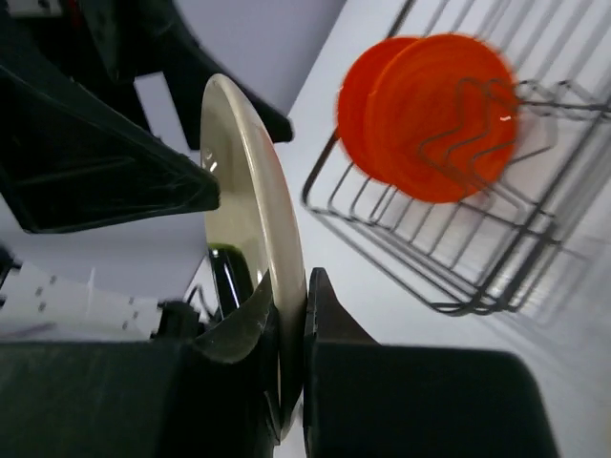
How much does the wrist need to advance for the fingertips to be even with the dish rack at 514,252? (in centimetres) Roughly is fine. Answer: The along-axis distance from the fingertips to the dish rack at 514,252 works out to 11 cm.
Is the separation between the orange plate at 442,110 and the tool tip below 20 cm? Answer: no
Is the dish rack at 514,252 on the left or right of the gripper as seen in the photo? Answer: The dish rack at 514,252 lies to the gripper's right.
